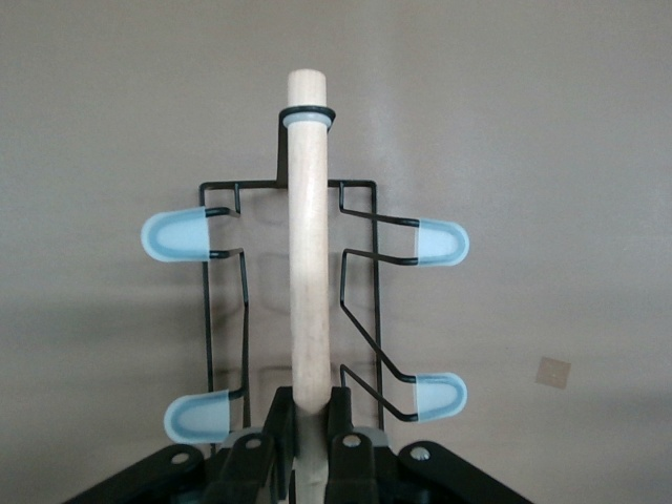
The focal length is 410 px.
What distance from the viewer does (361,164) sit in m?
0.33

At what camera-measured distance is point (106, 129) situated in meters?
0.30

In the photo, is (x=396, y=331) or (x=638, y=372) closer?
(x=396, y=331)

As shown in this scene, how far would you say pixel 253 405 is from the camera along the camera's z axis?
0.32m

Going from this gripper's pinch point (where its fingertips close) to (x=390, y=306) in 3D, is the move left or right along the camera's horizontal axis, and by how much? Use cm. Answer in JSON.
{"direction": "right", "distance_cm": 5.2}

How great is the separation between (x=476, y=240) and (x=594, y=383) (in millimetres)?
170

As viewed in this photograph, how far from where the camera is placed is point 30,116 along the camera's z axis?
29.3 cm

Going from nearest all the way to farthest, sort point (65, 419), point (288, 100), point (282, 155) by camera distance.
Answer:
1. point (288, 100)
2. point (282, 155)
3. point (65, 419)

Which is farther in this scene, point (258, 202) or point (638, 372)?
point (638, 372)

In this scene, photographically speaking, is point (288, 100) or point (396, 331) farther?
point (396, 331)

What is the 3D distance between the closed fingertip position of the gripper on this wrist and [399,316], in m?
0.18

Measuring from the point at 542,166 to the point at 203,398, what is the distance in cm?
32.8

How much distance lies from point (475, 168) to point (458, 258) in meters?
0.21

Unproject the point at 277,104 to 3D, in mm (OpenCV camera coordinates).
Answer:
(-48, -120, 319)

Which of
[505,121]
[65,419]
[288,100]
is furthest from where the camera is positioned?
[505,121]

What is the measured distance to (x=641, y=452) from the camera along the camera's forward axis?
366 mm

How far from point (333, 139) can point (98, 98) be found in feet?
0.58

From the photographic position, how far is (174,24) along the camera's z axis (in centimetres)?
30.8

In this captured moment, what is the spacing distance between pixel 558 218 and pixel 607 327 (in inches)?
4.25

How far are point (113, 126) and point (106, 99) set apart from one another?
21mm

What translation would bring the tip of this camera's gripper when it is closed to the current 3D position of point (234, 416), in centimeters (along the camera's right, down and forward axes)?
(-6.9, 5.9, 14.2)

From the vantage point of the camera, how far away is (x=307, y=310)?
13.8cm

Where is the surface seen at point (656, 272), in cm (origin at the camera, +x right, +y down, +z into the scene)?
(28.9, 1.5, 36.7)

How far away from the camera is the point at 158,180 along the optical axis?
1.005ft

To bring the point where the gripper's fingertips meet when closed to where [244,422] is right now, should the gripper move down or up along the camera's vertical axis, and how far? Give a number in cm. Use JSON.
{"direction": "down", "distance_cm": 6.2}

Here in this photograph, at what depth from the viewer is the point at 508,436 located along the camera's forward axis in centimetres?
34.8

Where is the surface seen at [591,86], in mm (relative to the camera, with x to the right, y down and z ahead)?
(224, -151, 357)
